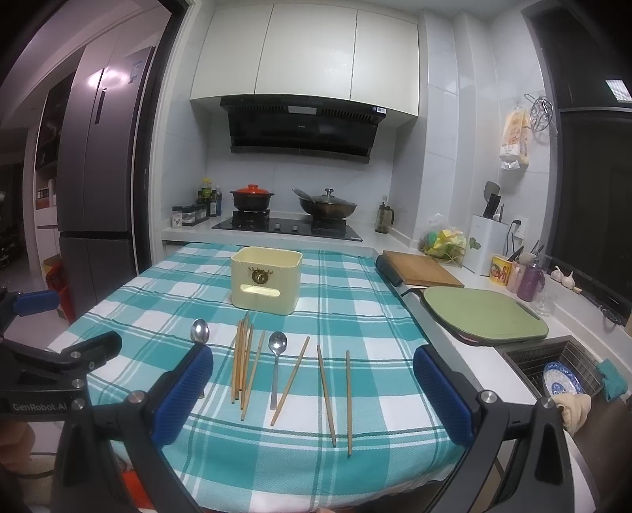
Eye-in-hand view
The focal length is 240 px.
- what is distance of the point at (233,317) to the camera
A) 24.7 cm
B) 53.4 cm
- B)
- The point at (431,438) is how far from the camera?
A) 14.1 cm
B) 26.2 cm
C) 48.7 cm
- B)
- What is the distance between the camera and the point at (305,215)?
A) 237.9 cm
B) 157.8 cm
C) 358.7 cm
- B)
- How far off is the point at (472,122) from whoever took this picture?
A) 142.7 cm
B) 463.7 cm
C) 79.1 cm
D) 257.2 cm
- C)
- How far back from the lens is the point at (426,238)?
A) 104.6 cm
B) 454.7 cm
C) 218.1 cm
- A)
